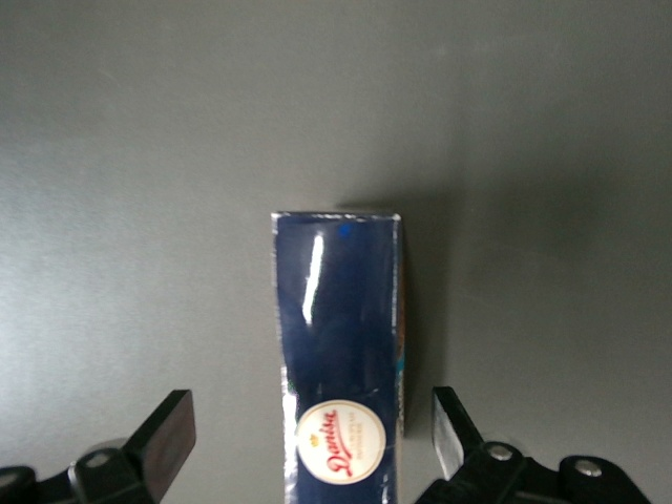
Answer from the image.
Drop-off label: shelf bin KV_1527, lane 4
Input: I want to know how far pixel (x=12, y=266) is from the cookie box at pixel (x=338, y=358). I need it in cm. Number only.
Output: 25.8
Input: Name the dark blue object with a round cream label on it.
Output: A Danisa box
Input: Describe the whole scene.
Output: A narrow, glossy dark blue box with a round Danisa label lies on a plain grey surface, running off the bottom of the photo. Two black gripper fingers reach in from the lower left and lower right, one on each side of the box.
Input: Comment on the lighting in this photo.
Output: The lighting is dim and uneven, with a bright patch on the left and soft shadows on the right.
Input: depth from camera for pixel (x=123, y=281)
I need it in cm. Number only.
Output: 27.5
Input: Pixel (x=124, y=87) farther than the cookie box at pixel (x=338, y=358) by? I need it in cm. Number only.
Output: 8.5
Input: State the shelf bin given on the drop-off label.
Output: The shelf bin is KV_1527.
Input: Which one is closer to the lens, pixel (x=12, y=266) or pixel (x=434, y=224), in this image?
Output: pixel (x=434, y=224)
